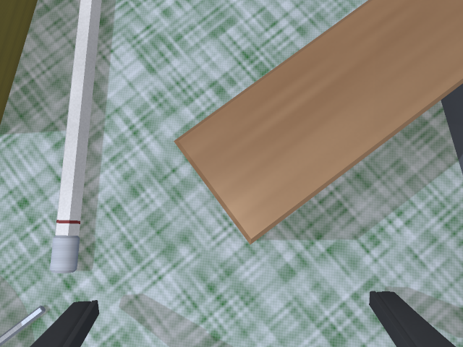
point column 14, row 94 or the block seen at column 326, row 108 closer to fingers
=> That's the block seen at column 326, row 108.
The pencil: lateral and vertical shift needed to align the TCP? Use cm.
=> About 6.2 centimetres left and 5.3 centimetres up.
Given the gripper's current pointing direction, how far ahead of the fingertips is the pencil? Use cm.
=> 2.9 centimetres along the approach axis.
Would the gripper still be short of point column 64, row 196 after advancing 0.9 centimetres in the direction it points? Return a boolean.
=> True
